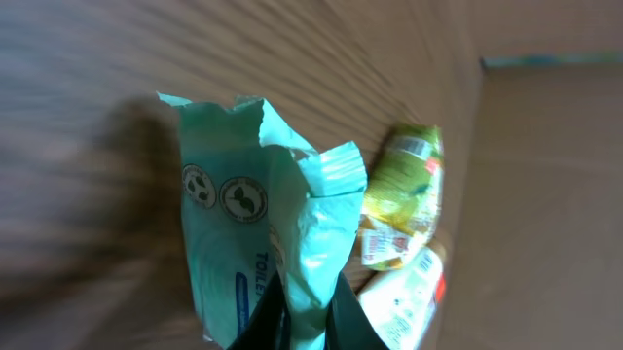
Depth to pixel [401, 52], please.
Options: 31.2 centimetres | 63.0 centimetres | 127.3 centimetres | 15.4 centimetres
31.2 centimetres
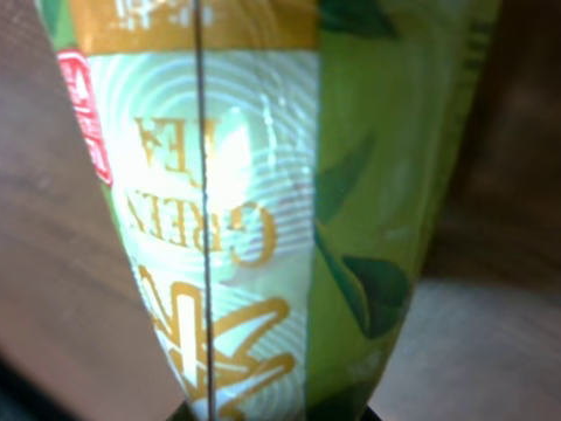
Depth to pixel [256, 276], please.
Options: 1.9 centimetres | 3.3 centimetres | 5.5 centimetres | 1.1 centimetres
5.5 centimetres
